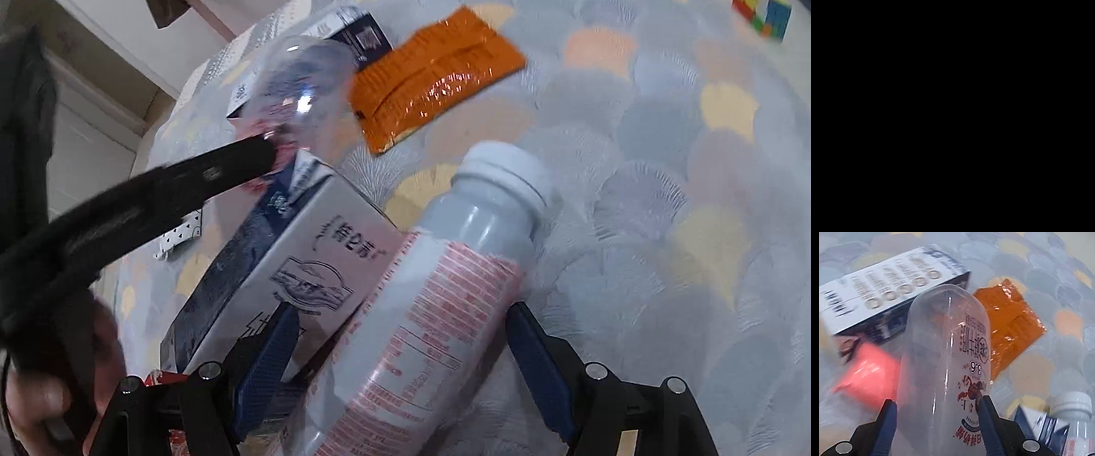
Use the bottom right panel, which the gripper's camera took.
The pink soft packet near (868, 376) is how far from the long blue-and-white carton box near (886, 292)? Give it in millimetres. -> It comes to 66 millimetres.
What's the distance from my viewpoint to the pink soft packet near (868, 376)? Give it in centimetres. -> 13.8 centimetres.
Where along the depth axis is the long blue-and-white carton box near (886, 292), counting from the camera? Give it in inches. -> It's about 6.5 inches away.
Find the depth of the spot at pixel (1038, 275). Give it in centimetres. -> It's 29.3 centimetres away.
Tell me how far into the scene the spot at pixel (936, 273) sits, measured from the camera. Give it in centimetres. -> It's roughly 18.6 centimetres from the lens.
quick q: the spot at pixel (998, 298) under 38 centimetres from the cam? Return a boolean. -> True
